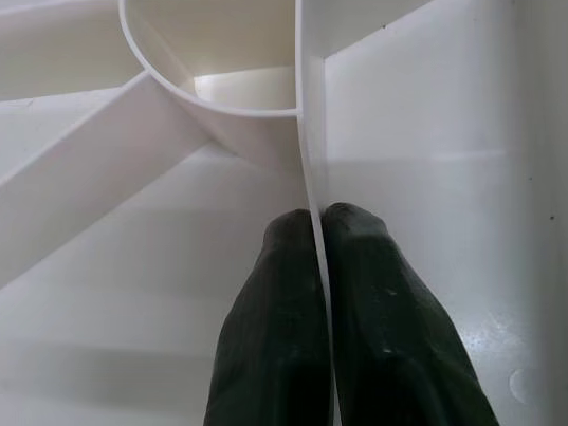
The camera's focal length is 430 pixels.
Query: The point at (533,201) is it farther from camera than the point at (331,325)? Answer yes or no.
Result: yes
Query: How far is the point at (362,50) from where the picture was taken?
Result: 0.118 m
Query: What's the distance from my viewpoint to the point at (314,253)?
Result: 0.073 m
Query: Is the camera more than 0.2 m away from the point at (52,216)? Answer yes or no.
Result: no
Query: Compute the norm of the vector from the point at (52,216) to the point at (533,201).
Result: 0.122 m
